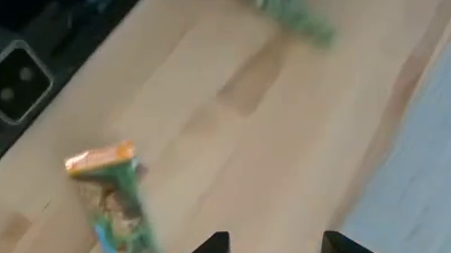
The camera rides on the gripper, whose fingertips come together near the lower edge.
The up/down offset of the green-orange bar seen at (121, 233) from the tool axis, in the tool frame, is 5.2 centimeters down.
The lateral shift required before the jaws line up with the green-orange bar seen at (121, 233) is 8.3 centimeters to the left.
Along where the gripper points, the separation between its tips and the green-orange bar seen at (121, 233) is 10.3 centimeters.
